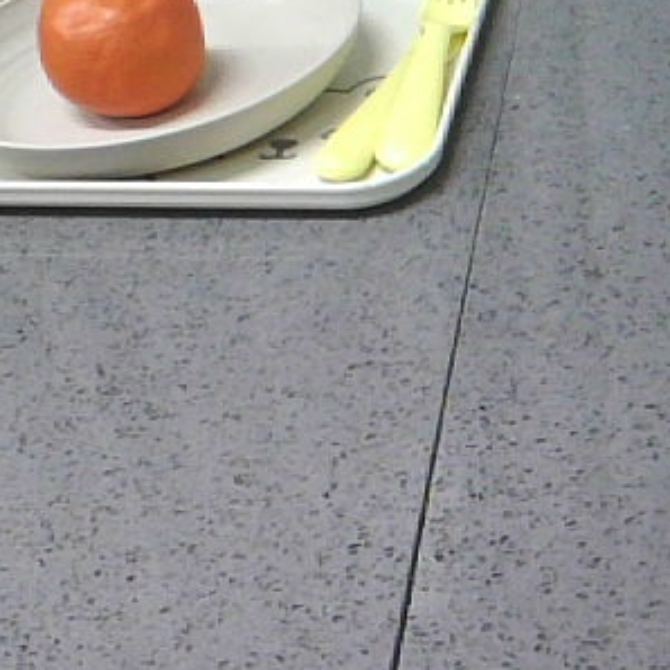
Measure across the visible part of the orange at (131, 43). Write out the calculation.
Actual span ≈ 7.0 cm
Endpoints: (39, 43), (203, 43)
Span in pixels = 203 − 39 = 164 px
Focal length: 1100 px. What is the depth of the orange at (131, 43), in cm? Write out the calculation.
Depth = focal length × actual span ÷ span in pixels = 1100 × 7.0 ÷ 164 = 47.0 cm
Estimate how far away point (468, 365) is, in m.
0.358
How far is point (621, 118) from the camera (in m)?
0.451
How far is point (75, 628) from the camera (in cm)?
30.3
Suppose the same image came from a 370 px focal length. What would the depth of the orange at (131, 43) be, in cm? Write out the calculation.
Depth = focal length × actual span ÷ span in pixels = 370 × 7.0 ÷ 164 = 15.8 cm
